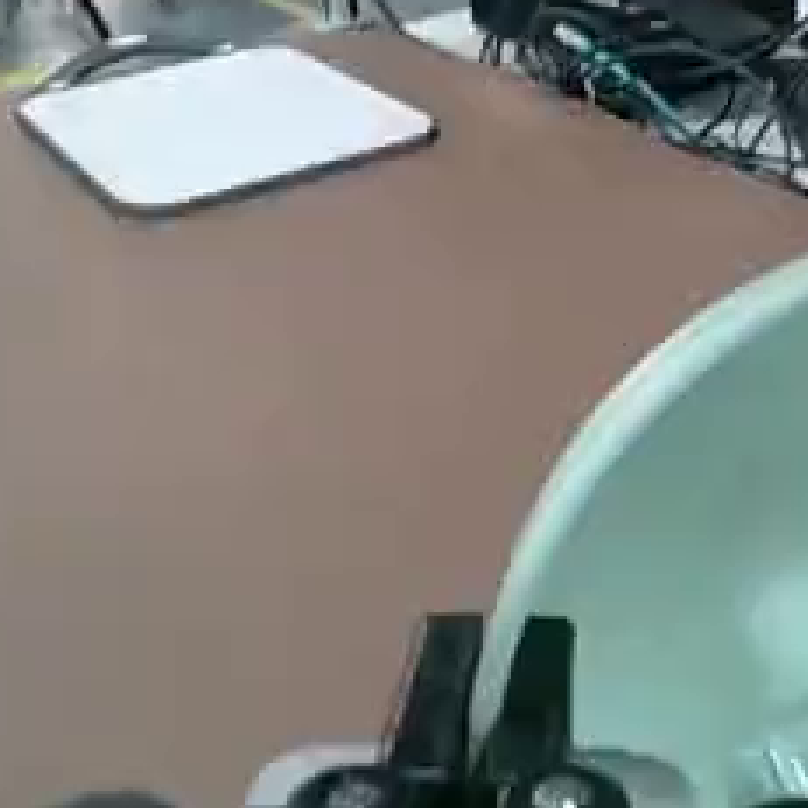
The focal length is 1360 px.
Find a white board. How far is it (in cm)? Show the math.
Location: (211, 127)
Endpoints: (68, 160), (379, 91)
Size in pixels = sqrt((379 - 68)^2 + (160 - 91)^2) = 319 px
Physical size ≈ 24.2 cm
Distance = focal length * physical size / size in pixels = 1360 * 24.2 / 319 = 103.2 cm
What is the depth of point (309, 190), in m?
0.914
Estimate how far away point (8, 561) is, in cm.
55.5
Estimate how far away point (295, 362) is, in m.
0.702
